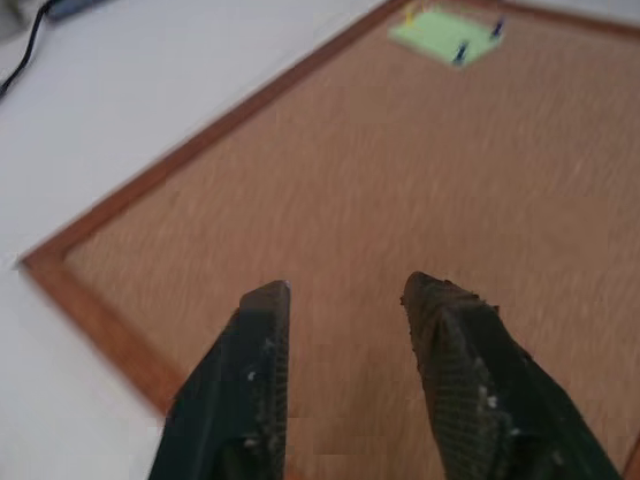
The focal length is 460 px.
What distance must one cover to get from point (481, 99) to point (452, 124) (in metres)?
0.032

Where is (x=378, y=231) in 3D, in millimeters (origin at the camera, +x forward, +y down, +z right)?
(240, -4, 30)

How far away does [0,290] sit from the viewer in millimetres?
254

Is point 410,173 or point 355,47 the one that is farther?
point 355,47

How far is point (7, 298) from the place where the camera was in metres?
0.249

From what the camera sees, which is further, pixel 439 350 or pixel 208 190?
pixel 208 190

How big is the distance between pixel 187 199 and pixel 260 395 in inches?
9.05

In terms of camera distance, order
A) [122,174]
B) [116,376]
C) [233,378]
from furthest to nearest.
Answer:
[122,174] > [116,376] > [233,378]

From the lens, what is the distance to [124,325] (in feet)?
0.723

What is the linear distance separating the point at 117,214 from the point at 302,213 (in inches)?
4.54

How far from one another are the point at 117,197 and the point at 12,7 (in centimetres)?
35.9

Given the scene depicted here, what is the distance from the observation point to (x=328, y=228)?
24.5cm

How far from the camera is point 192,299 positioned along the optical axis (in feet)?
0.741

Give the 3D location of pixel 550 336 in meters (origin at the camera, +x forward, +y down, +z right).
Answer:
(0.194, 0.042, 0.099)

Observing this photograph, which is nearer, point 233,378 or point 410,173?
point 233,378

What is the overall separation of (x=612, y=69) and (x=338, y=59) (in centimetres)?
18.8

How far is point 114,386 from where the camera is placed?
0.207 m

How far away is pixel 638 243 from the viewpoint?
0.732ft

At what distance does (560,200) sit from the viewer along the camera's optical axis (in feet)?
0.802

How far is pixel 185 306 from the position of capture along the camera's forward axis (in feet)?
0.734

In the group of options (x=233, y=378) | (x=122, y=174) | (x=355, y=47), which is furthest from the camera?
(x=355, y=47)

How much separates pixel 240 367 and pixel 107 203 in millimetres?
252

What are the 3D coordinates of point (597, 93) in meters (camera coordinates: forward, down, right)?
(0.293, -0.094, 0.178)
